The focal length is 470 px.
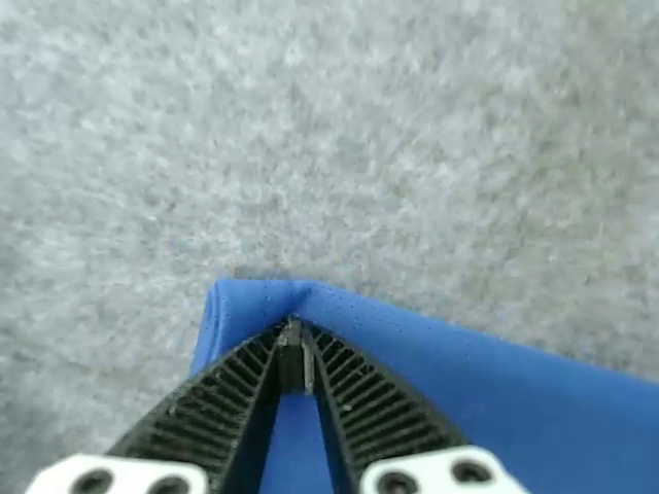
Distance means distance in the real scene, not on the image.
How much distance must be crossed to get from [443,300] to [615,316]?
45 mm

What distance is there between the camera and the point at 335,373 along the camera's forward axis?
3.92 inches

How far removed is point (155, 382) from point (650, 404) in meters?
0.13

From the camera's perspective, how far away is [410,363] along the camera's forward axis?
12.0 cm

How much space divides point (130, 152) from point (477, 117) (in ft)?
0.28

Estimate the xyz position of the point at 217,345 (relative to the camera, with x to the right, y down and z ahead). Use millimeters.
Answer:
(-26, 26, 119)

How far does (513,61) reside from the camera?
11.6cm

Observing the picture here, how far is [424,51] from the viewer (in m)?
0.12

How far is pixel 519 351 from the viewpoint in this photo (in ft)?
0.40

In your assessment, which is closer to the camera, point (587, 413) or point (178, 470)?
point (178, 470)

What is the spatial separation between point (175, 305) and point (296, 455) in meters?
0.05

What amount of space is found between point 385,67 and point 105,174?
7.4cm

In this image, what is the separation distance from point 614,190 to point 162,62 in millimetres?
117

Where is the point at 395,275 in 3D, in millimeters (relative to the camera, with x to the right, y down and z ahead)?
(20, 8, 121)

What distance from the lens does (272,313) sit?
0.12 m

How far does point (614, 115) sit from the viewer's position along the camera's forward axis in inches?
4.64

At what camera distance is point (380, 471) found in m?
0.07

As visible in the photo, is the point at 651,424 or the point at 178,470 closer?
the point at 178,470

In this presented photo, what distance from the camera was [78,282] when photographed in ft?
0.39

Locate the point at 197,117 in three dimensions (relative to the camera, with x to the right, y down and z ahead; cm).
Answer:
(-3.0, -3.1, 11.6)
